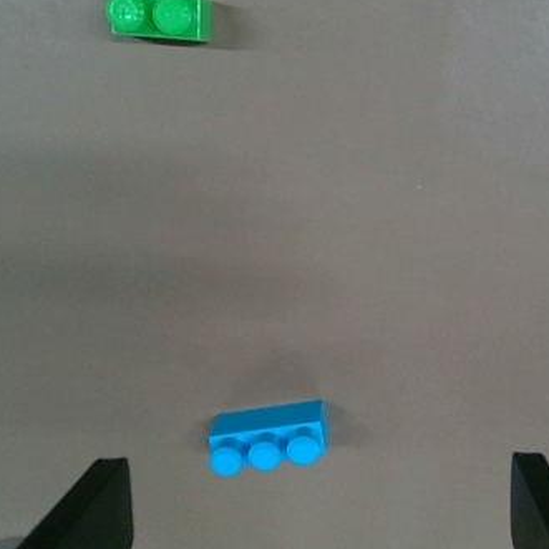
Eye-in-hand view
Camera distance of the green brick at (140, 14) in cm?
Looks like 44.2cm.
How far do I need to slide sideways to line up with the green brick at (140, 14) in cm?
14.6cm to the left.
